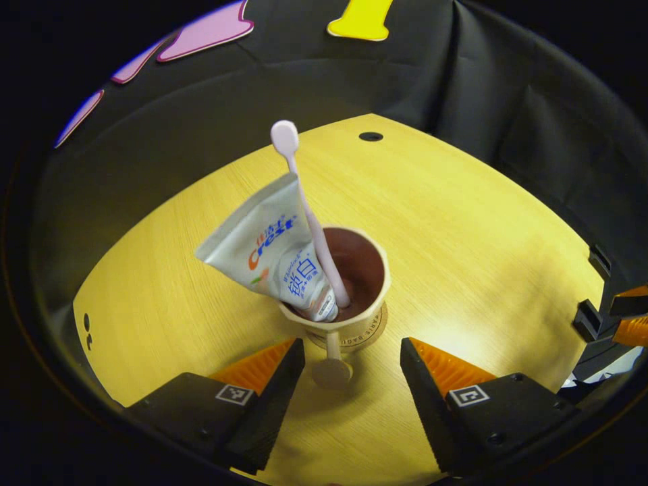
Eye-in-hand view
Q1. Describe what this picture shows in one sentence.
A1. A pale pink toothbrush and a tube of Crest toothpaste stand in a mug on a yellowish wooden table, with black and orange gripper fingers in the foreground.

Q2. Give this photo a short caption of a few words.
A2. Toothbrush and toothpaste in a mug

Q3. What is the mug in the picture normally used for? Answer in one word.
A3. Drinking

Q4. I'm trying to figure out if the table @ (497,229) or the toothpaste @ (268,250) is closer to the camera. Which?
A4. the toothpaste

Q5. please estimate depth for the spot at pixel (310,343)
A5. 0.201 metres

Q6. Give me the direct distance from the table @ (497,229) to the point @ (374,331).
A6. 0.245 metres

